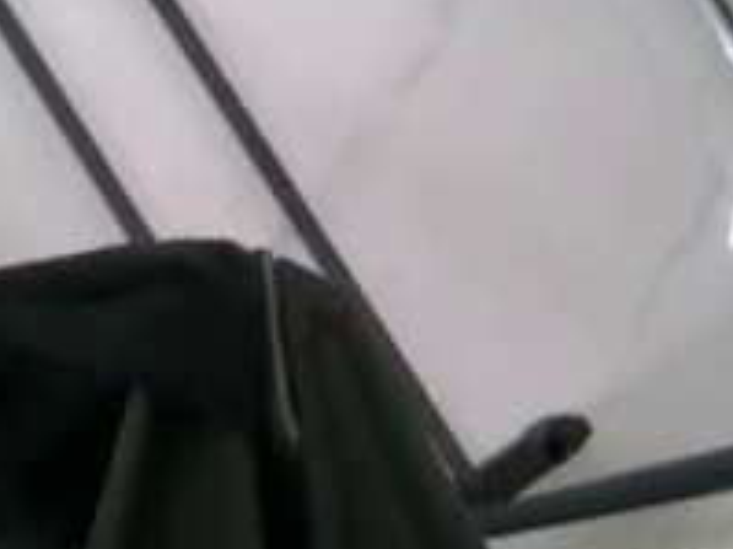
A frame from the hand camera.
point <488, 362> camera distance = 1125 millimeters
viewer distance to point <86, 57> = 1031 millimeters
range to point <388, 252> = 1113 millimeters
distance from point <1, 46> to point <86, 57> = 75 millimeters
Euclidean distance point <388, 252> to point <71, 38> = 344 millimeters
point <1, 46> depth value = 997 millimeters
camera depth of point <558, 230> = 1205 millimeters
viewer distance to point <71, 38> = 1030 millimeters
